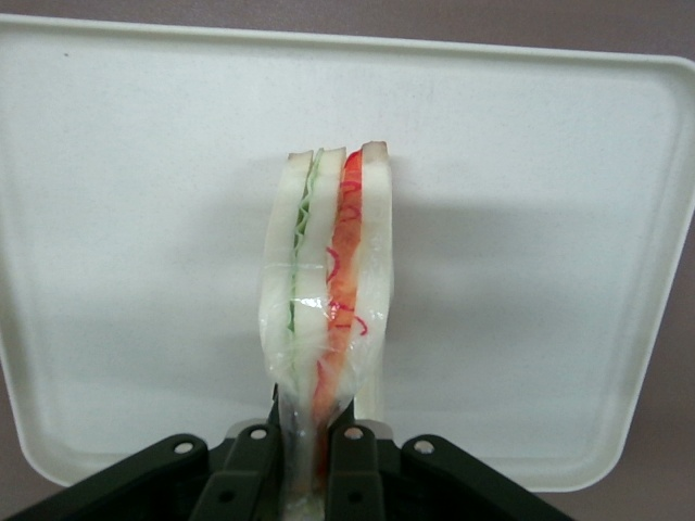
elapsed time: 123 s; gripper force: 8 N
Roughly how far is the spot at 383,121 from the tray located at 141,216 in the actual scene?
13.8cm.
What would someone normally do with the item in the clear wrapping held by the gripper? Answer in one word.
Eat
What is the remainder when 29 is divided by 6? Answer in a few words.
The remainder is 5
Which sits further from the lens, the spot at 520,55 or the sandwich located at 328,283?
The spot at 520,55.
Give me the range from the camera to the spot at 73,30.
19.8cm.
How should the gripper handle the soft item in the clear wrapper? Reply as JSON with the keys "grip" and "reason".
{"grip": "gentle", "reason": "it is soft and could be crushed"}
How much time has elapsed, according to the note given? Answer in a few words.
123 s
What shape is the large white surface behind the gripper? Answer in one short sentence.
It is a rectangle with rounded corners.
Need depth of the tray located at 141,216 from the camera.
22.6cm.
